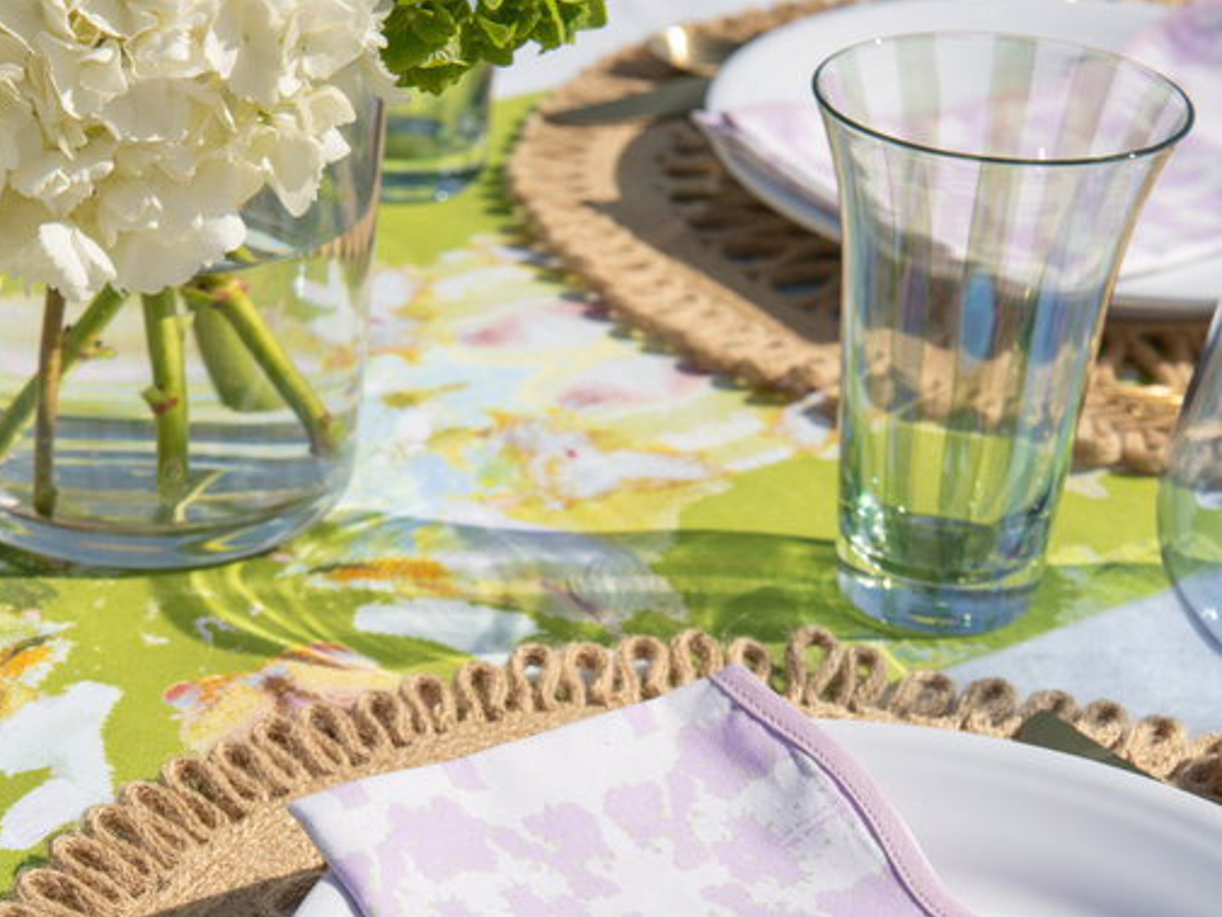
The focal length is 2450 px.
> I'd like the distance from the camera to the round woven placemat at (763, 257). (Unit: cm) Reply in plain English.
The round woven placemat at (763, 257) sits 71.8 cm from the camera.
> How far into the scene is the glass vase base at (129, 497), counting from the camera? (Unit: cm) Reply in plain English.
Relative to the camera, the glass vase base at (129, 497) sits at a depth of 58.1 cm.
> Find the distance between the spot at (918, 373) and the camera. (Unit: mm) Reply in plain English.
The estimated depth of the spot at (918, 373) from the camera is 551 mm.
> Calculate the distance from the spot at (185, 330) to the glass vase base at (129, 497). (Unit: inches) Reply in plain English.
The actual distance between the spot at (185, 330) and the glass vase base at (129, 497) is close to 1.7 in.
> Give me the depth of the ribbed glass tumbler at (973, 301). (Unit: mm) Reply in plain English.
The depth of the ribbed glass tumbler at (973, 301) is 537 mm.
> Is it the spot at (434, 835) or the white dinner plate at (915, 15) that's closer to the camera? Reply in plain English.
Out of the spot at (434, 835) and the white dinner plate at (915, 15), closest to the camera is the spot at (434, 835).
